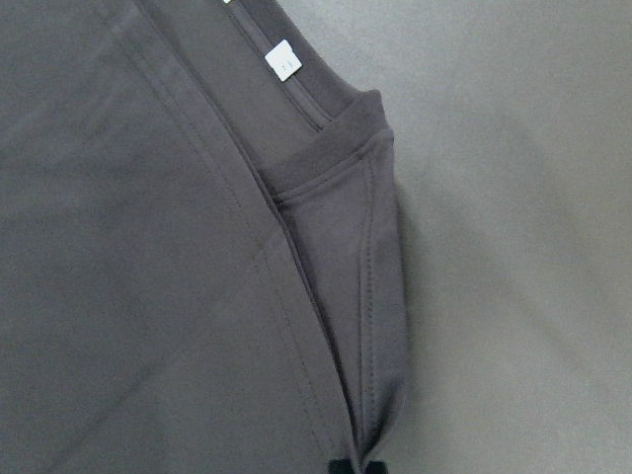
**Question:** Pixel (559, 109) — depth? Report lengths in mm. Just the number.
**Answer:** 216

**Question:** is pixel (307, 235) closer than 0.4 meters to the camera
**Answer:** Yep

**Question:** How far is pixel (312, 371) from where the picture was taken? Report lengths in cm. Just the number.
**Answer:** 21.2

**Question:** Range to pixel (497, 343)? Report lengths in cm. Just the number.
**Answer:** 21.7

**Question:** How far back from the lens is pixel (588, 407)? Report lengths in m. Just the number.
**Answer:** 0.209

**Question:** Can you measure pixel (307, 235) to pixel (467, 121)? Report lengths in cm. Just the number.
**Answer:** 9.4

